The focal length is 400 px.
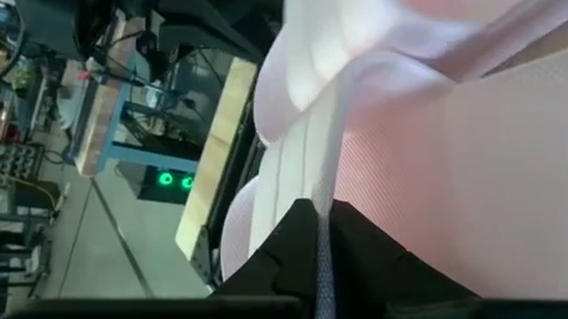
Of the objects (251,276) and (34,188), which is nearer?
(251,276)

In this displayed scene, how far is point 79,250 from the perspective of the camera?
4.23 m

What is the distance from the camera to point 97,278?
365.5cm

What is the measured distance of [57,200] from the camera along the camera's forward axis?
17.432ft

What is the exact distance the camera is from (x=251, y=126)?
1.830ft

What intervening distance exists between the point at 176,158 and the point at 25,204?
4.62 meters

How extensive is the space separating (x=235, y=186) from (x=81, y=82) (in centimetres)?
123.9

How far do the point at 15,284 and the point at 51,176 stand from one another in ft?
4.51

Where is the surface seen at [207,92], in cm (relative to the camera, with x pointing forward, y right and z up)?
(229.8, -43.9, 38.7)

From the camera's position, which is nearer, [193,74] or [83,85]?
[83,85]

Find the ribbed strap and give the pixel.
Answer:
(295, 110)

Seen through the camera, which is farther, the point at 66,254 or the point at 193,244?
the point at 66,254

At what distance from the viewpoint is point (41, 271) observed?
16.912ft

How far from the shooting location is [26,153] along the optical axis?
206.12 inches

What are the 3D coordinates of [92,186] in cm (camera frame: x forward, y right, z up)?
(434.7, -206.6, -28.5)

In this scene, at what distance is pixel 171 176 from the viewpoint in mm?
1873

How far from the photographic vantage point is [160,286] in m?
2.69

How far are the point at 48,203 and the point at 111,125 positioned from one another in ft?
15.41
